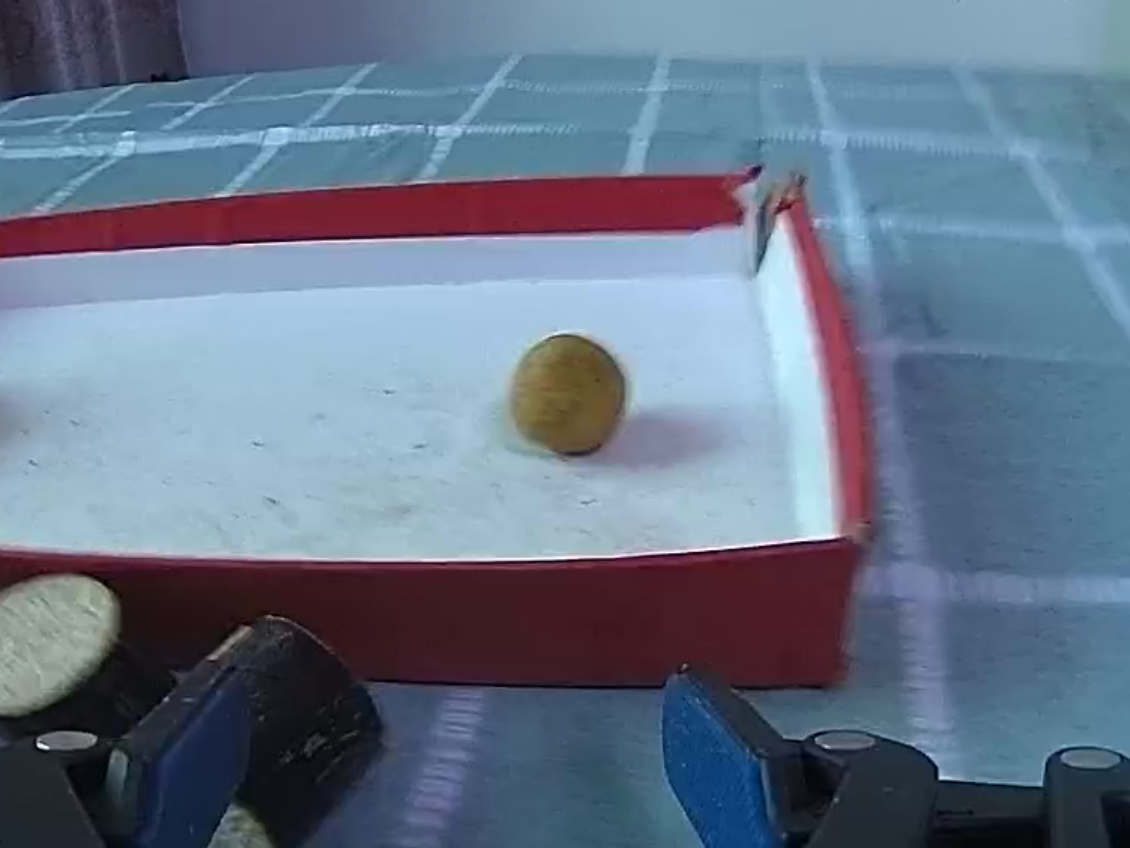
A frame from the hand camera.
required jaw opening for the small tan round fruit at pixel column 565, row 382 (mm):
28
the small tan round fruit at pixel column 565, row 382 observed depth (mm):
269
